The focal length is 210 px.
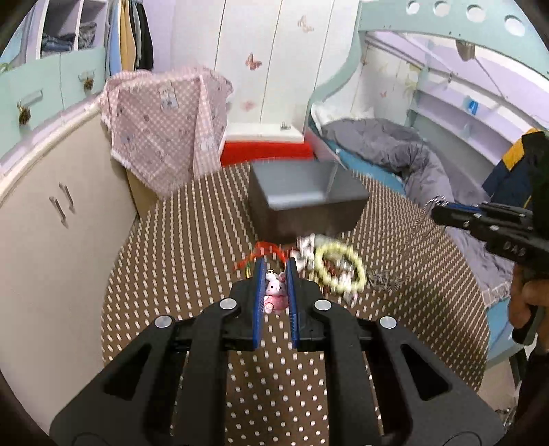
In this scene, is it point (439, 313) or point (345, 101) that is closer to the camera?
point (439, 313)

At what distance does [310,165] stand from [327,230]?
0.094 meters

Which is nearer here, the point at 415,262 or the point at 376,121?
the point at 415,262

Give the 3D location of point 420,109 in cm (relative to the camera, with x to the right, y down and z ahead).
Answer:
(143.8, -102.3, 156.8)

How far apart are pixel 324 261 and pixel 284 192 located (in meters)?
0.096

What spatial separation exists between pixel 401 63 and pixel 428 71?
14.46 inches

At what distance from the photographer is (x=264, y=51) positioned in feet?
3.931

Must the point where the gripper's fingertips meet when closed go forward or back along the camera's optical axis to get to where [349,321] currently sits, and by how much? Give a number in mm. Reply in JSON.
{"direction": "back", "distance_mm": 69}

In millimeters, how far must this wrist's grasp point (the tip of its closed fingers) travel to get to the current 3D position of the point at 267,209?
100

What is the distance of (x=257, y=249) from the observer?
0.817ft

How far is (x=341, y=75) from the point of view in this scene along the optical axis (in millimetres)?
1391

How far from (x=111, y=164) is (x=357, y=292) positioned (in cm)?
102.7

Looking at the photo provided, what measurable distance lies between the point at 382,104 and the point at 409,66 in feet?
1.793

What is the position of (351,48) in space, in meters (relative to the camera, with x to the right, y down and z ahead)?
(0.605, -1.308, 1.239)

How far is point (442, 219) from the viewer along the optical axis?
0.489 feet

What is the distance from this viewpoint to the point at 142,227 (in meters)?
0.243

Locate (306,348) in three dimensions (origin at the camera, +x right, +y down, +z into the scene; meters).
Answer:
(0.010, 0.045, 0.060)

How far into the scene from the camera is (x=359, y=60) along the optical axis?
131.3cm

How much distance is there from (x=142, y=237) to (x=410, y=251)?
0.385 m

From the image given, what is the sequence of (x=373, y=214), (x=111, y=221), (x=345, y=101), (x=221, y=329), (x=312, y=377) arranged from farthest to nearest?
(x=345, y=101)
(x=111, y=221)
(x=373, y=214)
(x=312, y=377)
(x=221, y=329)

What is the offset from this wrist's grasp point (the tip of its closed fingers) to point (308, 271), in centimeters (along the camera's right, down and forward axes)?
(3.8, 3.3, 10.3)

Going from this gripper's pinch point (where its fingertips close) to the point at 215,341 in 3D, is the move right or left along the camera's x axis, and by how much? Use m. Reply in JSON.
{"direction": "left", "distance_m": 0.018}

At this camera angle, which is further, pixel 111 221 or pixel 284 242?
pixel 111 221

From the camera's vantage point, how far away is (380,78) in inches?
56.80

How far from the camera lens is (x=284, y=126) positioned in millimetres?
1518

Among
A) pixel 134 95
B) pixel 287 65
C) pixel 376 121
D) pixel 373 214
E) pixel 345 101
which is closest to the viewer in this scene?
pixel 373 214

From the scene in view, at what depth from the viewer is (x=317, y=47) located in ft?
4.021
